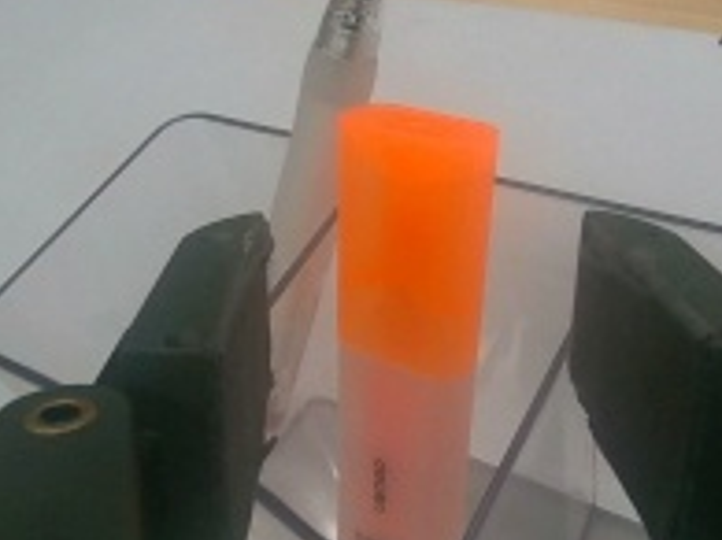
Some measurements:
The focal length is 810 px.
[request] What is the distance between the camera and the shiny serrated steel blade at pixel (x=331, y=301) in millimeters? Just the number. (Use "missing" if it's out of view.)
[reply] missing
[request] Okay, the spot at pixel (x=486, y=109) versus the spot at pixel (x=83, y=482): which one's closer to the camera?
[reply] spot at pixel (x=83, y=482)
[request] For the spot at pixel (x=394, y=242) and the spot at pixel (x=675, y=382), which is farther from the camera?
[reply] spot at pixel (x=394, y=242)
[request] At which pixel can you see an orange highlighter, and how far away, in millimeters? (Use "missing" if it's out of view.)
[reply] (x=416, y=342), 130 millimetres
